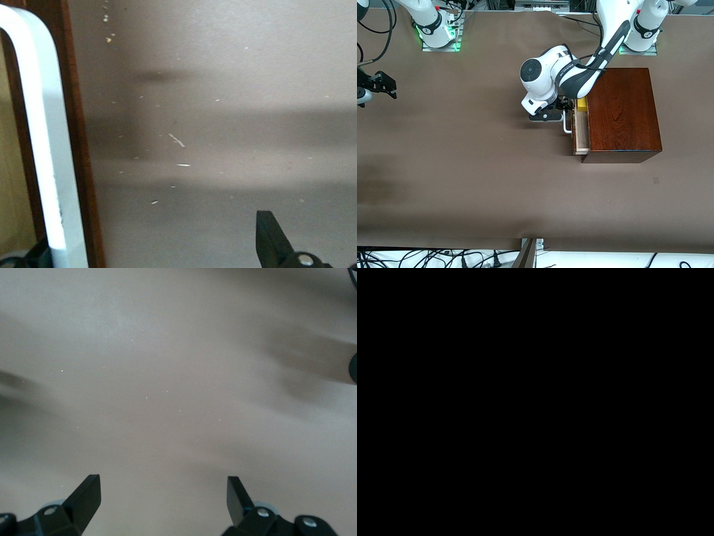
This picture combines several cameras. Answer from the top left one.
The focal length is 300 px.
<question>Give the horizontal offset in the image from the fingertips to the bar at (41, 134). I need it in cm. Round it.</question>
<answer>Left: 5 centimeters</answer>
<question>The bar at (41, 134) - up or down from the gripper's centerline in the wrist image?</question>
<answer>Up</answer>
